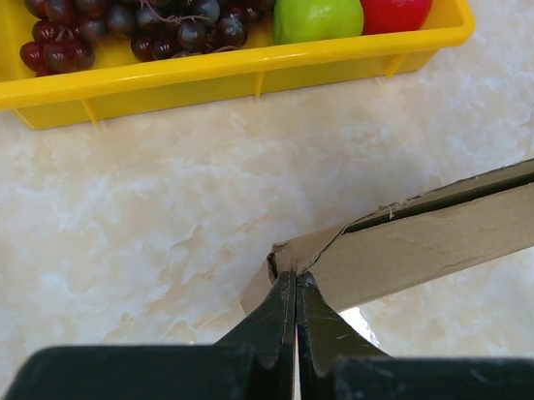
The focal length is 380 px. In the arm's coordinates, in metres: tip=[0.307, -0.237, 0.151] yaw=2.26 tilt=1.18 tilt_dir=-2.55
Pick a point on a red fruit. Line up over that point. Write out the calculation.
Red fruit: at (388, 16)
Where the gripper would land: (257, 312)
Gap right in the picture: about 0.091 m
Gap up in the picture: about 0.233 m
Picture right, in the arm's axes = (cos(yaw), sin(yaw)) = (cos(2.26), sin(2.26)) = (-0.636, 0.772)
Picture up, in the arm's axes = (-sin(yaw), cos(yaw)) = (-0.772, -0.636)
Move = gap right * picture right + gap up * picture up = 0.091 * (-0.636, 0.772) + 0.233 * (-0.772, -0.636) = (-0.238, -0.078) m
New position = tip + move = (0.307, -0.237) + (-0.238, -0.078) = (0.069, -0.315) m
Distance to move = sqrt((-0.238)^2 + (-0.078)^2) = 0.250 m
Lined up to begin with (within 0.02 m)? 0.250 >= 0.02, so no
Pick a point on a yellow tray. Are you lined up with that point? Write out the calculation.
Yellow tray: at (122, 86)
Where the gripper would land: (257, 312)
Gap right in the picture: about -0.097 m
Gap up in the picture: about 0.132 m
Picture right, in the arm's axes = (cos(yaw), sin(yaw)) = (cos(2.26), sin(2.26)) = (-0.636, 0.772)
Picture up, in the arm's axes = (-sin(yaw), cos(yaw)) = (-0.772, -0.636)
Move = gap right * picture right + gap up * picture up = -0.097 * (-0.636, 0.772) + 0.132 * (-0.772, -0.636) = (-0.040, -0.159) m
New position = tip + move = (0.307, -0.237) + (-0.040, -0.159) = (0.267, -0.396) m
Distance to move = sqrt((-0.040)^2 + (-0.159)^2) = 0.164 m
Lined up (within 0.02 m)? 0.164 >= 0.02, so no
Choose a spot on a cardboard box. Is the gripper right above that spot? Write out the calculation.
Cardboard box: at (490, 215)
Where the gripper would land: (257, 312)
Gap right in the picture: about 0.093 m
Gap up in the picture: about 0.036 m
Picture right, in the arm's axes = (cos(yaw), sin(yaw)) = (cos(2.26), sin(2.26)) = (-0.636, 0.772)
Picture up, in the arm's axes = (-sin(yaw), cos(yaw)) = (-0.772, -0.636)
Move = gap right * picture right + gap up * picture up = 0.093 * (-0.636, 0.772) + 0.036 * (-0.772, -0.636) = (-0.087, 0.049) m
New position = tip + move = (0.307, -0.237) + (-0.087, 0.049) = (0.220, -0.188) m
Distance to move = sqrt((-0.087)^2 + 0.049^2) = 0.100 m
Lined up (within 0.02 m)? 0.100 >= 0.02, so no
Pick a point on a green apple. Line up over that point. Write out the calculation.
Green apple: at (301, 19)
Where the gripper would land: (257, 312)
Gap right in the picture: about 0.018 m
Gap up in the picture: about 0.208 m
Picture right, in the arm's axes = (cos(yaw), sin(yaw)) = (cos(2.26), sin(2.26)) = (-0.636, 0.772)
Picture up, in the arm's axes = (-sin(yaw), cos(yaw)) = (-0.772, -0.636)
Move = gap right * picture right + gap up * picture up = 0.018 * (-0.636, 0.772) + 0.208 * (-0.772, -0.636) = (-0.172, -0.118) m
New position = tip + move = (0.307, -0.237) + (-0.172, -0.118) = (0.135, -0.355) m
Distance to move = sqrt((-0.172)^2 + (-0.118)^2) = 0.209 m
Lined up to begin with (within 0.02 m)? 0.209 >= 0.02, so no
